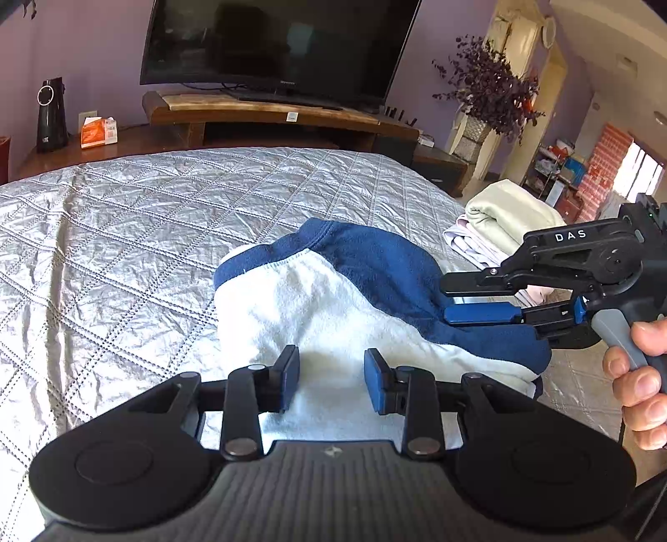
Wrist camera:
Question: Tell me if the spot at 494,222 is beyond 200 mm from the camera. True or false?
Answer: true

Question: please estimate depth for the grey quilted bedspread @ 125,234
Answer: 244 mm

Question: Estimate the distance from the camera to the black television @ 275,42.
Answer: 844 mm

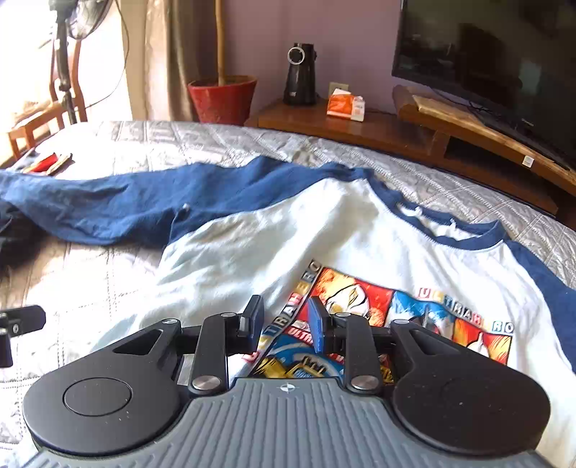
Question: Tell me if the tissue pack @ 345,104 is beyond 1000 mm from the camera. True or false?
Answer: false

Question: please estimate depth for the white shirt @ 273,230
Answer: 215 mm

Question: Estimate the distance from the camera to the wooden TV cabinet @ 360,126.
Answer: 813 mm

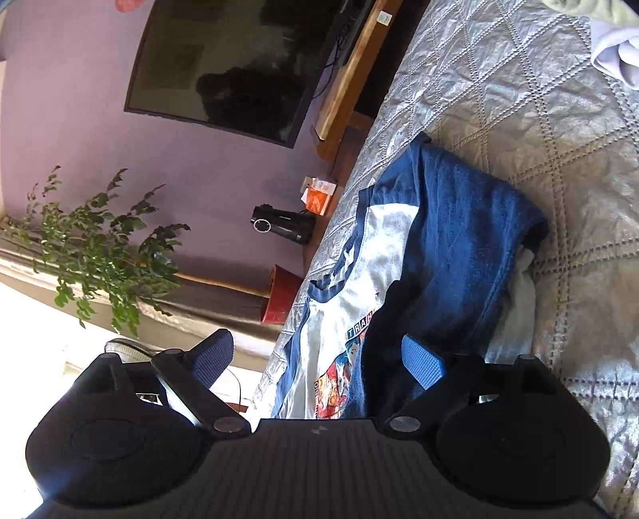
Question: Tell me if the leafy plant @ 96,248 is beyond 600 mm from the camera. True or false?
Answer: true

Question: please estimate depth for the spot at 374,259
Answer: 269 mm

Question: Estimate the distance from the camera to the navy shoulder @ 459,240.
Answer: 142 mm

